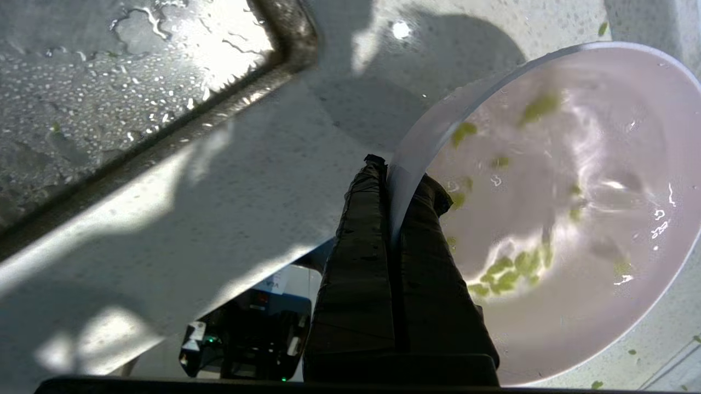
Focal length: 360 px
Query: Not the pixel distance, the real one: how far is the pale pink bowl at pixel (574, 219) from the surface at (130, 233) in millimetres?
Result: Around 245 millimeters
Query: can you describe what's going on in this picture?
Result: a black gripper is holding the rim of a pale bowl that has water and small green bits in it. the bowl is over a light speckled counter, with a wet metal surface at the upper left. bright light and shadows fall across the counter.
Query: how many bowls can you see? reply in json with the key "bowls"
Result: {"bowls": 1}
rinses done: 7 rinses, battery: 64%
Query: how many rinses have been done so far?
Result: 7 rinses have been done so far.
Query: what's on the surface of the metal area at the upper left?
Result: it's dotted with lots of water droplets.
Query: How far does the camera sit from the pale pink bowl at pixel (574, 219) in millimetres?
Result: Around 173 millimeters
